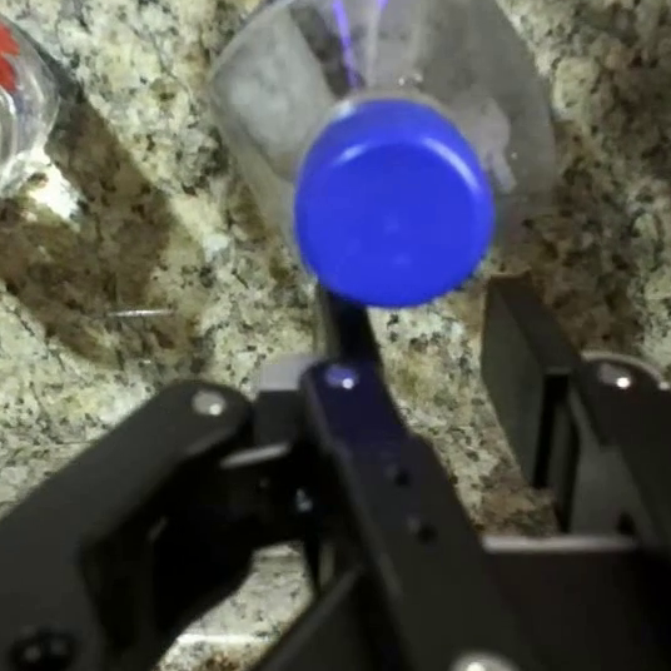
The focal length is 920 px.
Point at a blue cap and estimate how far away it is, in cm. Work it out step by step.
Pixel: (391, 195)
Edges: (294, 202), (492, 202)
Apparent size = 492 − 294 = 198 px
Physical size ≈ 2.9 cm
Depth = focal length × physical size ÷ apparent size = 920 × 2.9 ÷ 198 = 13.5 cm
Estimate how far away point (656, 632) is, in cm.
8.5
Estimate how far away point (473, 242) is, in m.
0.14
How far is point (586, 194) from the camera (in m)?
0.32
